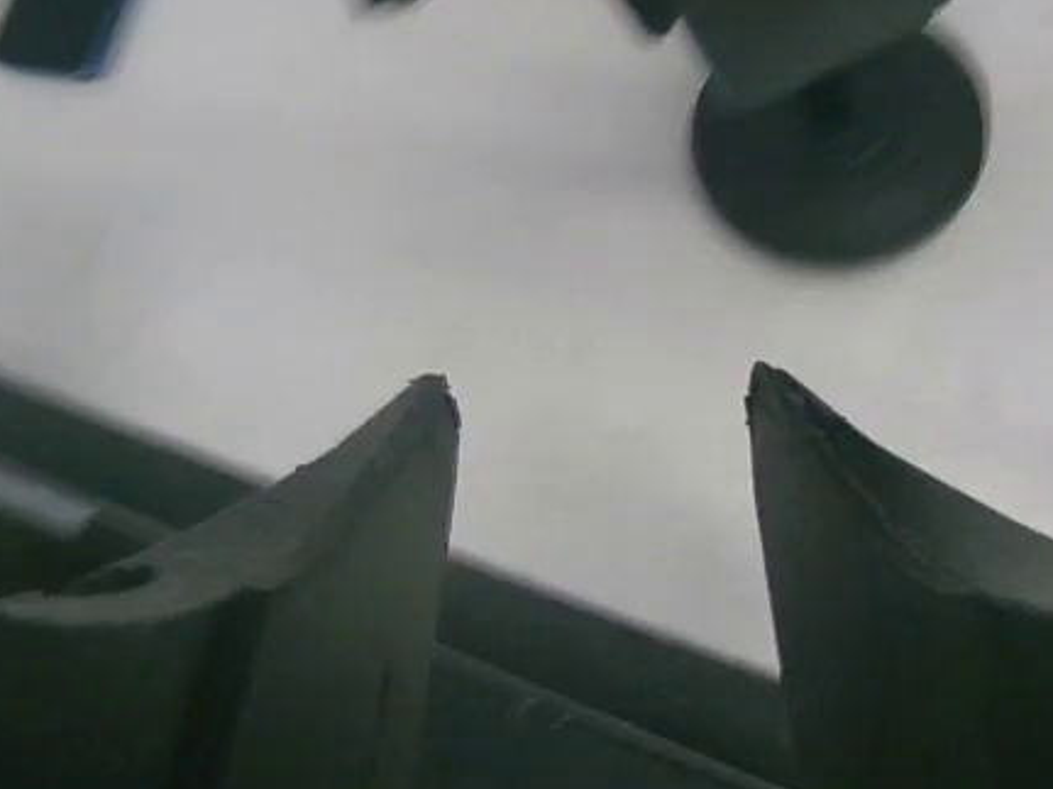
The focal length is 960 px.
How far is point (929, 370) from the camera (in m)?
0.343
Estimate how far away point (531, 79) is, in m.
0.409
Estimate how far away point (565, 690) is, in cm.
33.9
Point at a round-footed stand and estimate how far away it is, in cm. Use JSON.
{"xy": [841, 147], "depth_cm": 35.2}
